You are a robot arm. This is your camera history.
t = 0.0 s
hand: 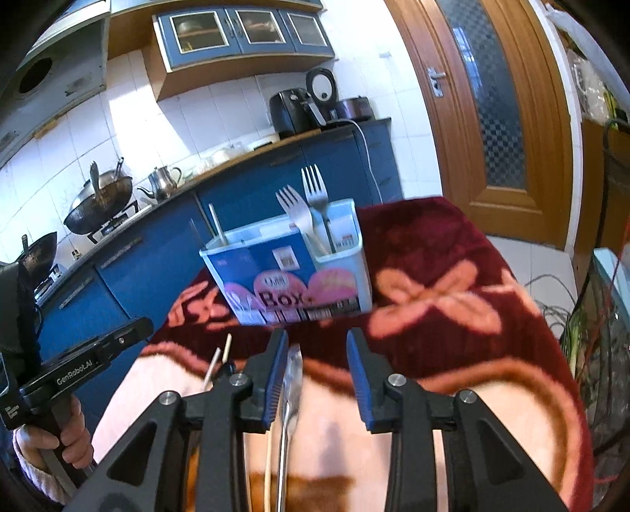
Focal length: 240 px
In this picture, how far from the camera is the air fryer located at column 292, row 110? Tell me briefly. The camera is 40.1 in from the air fryer located at column 292, row 110.
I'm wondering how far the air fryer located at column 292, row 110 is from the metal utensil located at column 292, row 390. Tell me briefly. Straight line: 48.8 in.
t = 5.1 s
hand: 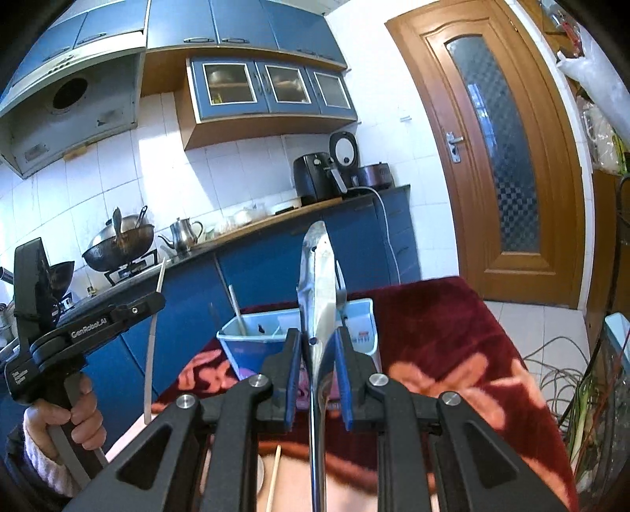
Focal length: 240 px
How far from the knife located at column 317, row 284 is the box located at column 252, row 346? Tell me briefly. I'd say 6.2 in.
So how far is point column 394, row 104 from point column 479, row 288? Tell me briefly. About 50.6 in apart.
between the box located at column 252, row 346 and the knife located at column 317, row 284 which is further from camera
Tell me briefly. The box is farther.
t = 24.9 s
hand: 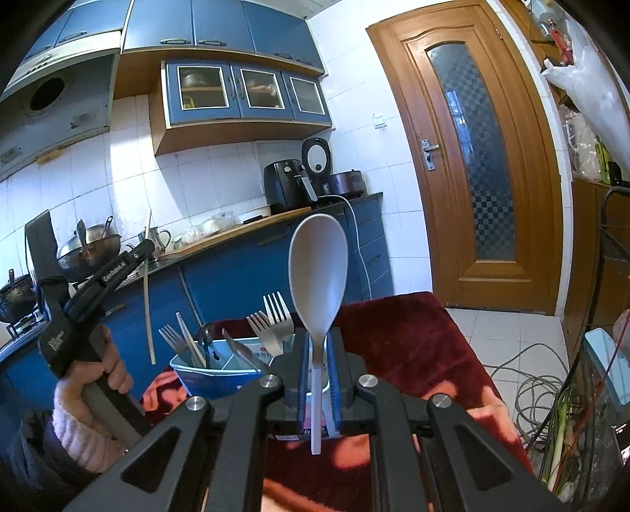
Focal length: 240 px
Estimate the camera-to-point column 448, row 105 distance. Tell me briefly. About 36.2 in.
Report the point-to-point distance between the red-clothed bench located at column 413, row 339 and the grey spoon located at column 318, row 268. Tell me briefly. It comes to 11.7 in.
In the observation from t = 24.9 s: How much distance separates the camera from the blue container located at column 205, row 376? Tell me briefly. That's 8.3 in.
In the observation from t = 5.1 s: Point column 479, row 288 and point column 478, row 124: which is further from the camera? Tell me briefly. Probably point column 479, row 288.
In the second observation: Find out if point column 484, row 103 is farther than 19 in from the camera Yes.
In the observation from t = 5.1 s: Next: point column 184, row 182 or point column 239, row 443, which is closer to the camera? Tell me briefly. That's point column 239, row 443.
